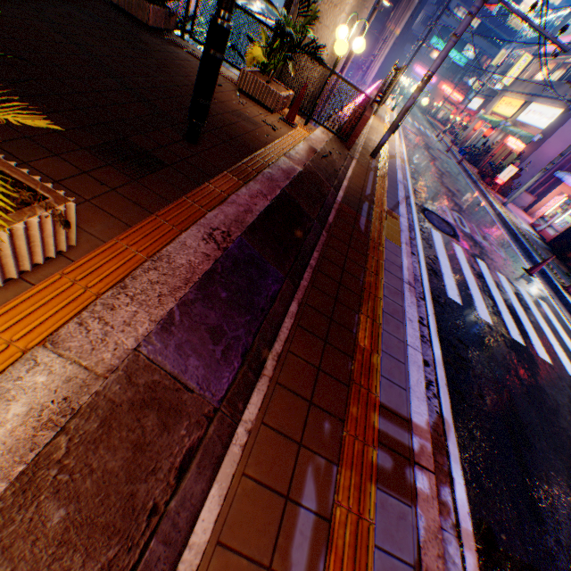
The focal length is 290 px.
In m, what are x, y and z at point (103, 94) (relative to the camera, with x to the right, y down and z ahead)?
(-2.37, -2.48, 3.71)

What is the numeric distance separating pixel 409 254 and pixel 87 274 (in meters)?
5.05

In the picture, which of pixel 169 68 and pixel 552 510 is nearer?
pixel 552 510

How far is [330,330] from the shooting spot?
304cm

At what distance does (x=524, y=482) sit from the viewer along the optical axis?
3195 millimetres

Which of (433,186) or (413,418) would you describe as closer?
(413,418)

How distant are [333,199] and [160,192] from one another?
133 inches

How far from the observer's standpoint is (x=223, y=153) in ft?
13.8

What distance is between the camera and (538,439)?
3.84 m

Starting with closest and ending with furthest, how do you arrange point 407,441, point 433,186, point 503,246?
1. point 407,441
2. point 503,246
3. point 433,186

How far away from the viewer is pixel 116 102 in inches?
147

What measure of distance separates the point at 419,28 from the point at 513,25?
15311 mm

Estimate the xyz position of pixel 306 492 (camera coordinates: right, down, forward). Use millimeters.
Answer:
(140, 1380, 1907)

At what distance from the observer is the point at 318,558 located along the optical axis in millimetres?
1704

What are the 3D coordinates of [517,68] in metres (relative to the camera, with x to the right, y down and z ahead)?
(21.60, -20.19, 26.53)

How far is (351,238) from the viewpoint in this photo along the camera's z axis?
4699mm

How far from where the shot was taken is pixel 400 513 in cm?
210

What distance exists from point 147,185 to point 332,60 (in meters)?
7.34

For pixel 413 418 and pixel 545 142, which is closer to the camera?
pixel 413 418

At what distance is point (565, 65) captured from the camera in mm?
21469

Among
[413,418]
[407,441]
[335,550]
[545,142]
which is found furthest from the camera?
[545,142]

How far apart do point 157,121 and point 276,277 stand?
9.30 feet

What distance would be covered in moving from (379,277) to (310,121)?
26.5ft
